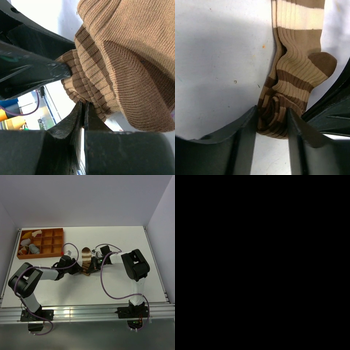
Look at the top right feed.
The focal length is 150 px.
The axial distance from the jaws to the brown sock seen at 297,57 is 4.7 cm.
The lateral offset of the brown sock seen at 297,57 from the gripper fingertips is 2.6 cm right.
